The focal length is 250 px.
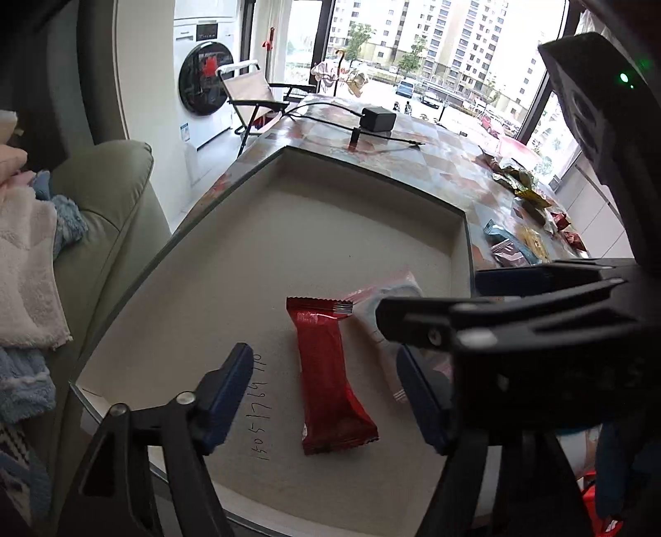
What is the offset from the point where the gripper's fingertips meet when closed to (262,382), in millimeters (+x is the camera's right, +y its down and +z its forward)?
(-35, 23, 5)

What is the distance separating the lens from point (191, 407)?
6.8cm

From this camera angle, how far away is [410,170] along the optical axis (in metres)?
0.327

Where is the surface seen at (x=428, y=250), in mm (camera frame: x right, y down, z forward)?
(99, -30, 226)

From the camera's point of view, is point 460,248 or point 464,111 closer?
point 460,248

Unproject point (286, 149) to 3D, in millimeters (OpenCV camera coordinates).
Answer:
(-41, -141, 242)

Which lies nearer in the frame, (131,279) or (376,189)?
(376,189)

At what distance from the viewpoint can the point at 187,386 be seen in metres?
0.124

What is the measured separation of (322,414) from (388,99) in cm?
205.7

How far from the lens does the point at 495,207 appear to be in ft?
1.051

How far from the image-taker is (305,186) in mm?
254

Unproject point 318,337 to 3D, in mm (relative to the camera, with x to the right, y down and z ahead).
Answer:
(-3, 29, 130)

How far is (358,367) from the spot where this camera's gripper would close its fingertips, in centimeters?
3.2

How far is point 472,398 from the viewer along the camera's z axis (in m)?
0.052

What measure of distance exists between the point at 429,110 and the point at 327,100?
1.747m

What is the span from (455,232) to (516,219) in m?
0.202

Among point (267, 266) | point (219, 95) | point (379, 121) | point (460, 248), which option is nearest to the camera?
point (267, 266)

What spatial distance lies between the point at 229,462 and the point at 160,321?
9.9 cm

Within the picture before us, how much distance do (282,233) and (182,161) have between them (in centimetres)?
96.1

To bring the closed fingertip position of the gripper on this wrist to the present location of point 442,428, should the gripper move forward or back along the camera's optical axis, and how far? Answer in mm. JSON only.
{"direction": "back", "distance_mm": 70}

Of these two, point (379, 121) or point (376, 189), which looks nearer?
point (376, 189)

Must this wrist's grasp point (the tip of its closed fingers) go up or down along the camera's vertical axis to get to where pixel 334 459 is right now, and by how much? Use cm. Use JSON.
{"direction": "down", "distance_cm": 6.2}

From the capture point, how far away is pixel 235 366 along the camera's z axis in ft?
0.301

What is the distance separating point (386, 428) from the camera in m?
0.128

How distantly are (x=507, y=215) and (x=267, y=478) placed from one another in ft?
1.454

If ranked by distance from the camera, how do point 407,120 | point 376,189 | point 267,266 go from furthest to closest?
point 407,120 > point 376,189 > point 267,266

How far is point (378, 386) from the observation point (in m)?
0.143
